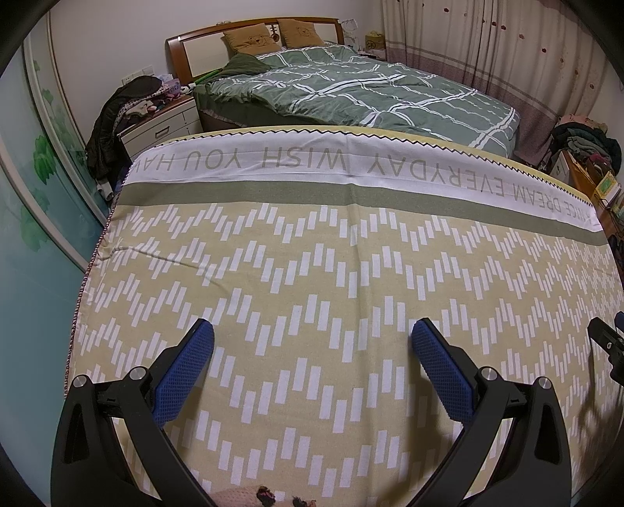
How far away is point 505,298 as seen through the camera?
0.387 ft

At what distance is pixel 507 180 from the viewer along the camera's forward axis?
0.17 m

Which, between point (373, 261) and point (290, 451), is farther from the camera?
point (373, 261)

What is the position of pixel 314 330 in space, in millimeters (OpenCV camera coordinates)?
(3, 36, 115)

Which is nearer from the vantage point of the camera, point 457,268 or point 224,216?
point 457,268

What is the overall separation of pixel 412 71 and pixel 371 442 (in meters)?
2.12

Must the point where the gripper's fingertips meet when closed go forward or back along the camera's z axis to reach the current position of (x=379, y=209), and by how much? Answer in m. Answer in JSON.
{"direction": "forward", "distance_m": 0.032}

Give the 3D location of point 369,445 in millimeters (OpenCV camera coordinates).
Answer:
(27, 84, 80)

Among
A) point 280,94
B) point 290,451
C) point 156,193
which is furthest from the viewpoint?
point 280,94

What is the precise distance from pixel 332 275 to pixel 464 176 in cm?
15.7

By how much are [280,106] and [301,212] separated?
87.9cm

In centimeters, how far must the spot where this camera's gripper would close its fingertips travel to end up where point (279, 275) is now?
2.9

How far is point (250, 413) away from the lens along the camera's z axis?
91 millimetres

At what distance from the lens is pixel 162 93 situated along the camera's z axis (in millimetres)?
1125

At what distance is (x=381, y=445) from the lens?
0.261 ft

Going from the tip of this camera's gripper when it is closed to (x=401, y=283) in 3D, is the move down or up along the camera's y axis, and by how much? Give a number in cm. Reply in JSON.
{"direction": "up", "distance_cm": 2.0}

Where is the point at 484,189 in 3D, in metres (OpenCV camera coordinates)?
(0.161, -0.062, 0.173)

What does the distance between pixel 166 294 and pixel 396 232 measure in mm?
151

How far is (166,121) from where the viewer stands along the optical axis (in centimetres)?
119.8

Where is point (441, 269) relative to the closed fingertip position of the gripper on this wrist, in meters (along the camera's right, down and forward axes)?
(0.082, -0.027, 0.003)

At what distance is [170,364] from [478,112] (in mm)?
1454

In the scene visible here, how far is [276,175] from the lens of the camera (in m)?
0.18

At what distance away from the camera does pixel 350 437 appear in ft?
0.27

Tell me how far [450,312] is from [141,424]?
0.483ft

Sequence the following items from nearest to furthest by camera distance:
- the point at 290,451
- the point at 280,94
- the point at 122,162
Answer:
1. the point at 290,451
2. the point at 280,94
3. the point at 122,162

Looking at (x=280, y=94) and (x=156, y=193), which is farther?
(x=280, y=94)

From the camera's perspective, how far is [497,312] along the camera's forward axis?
0.11 meters
